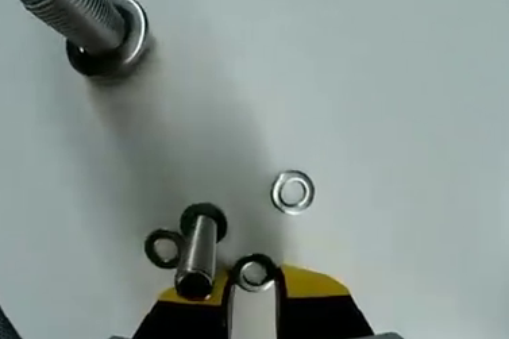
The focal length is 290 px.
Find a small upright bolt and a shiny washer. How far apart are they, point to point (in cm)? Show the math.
Small upright bolt: at (197, 250), depth ≈ 7.2 cm
Shiny washer: at (293, 189), depth ≈ 12.2 cm
Difference in the image plane ≈ 3.5 cm
Depth difference = 12.2 - 7.2 = 5.0 cm
Distance = √(difference in the image plane² + depth difference²) = √(3.5² + 5.0²) = 6.1 cm
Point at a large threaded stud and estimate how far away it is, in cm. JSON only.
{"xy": [78, 16], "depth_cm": 6.7}
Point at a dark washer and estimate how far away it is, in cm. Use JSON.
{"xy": [255, 272], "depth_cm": 12.0}
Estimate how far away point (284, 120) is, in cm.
12.2
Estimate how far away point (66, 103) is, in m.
0.11
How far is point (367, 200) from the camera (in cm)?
12.5
